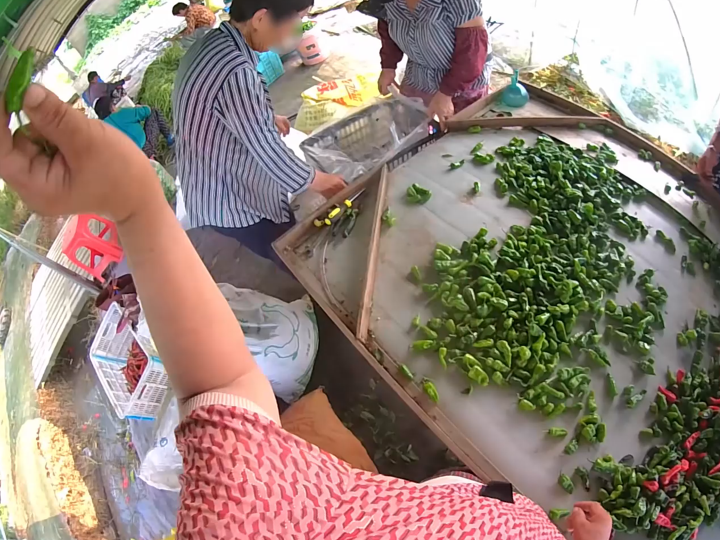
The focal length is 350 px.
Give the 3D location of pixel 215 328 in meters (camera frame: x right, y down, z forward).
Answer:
(-0.133, 0.052, 0.297)

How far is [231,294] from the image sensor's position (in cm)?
130.2

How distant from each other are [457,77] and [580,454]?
3.819 feet

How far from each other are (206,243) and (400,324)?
1715 millimetres

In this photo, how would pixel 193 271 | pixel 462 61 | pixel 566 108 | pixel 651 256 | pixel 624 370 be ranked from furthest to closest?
1. pixel 566 108
2. pixel 462 61
3. pixel 651 256
4. pixel 624 370
5. pixel 193 271

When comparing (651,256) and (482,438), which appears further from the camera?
(651,256)

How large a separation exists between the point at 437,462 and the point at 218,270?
1.521 metres

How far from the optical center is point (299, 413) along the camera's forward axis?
1.263 metres

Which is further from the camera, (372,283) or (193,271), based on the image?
(372,283)

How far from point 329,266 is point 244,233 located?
402 millimetres

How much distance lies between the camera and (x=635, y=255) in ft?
2.390

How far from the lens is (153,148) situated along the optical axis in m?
2.501

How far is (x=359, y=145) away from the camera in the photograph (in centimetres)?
141.8

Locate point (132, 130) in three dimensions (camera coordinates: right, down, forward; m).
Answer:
(-1.890, -1.173, 2.270)

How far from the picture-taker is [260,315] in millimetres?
1261

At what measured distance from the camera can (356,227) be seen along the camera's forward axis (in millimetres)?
997

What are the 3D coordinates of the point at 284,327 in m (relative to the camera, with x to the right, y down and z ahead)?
(-0.288, 0.217, 1.302)

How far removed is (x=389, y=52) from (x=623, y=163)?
965 millimetres

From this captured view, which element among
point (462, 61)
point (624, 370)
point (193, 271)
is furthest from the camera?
point (462, 61)

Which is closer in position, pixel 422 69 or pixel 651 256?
pixel 651 256

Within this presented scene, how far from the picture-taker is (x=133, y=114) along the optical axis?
2.184 m

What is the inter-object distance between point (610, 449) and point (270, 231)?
1.185 meters

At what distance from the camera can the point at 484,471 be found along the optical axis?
0.567m
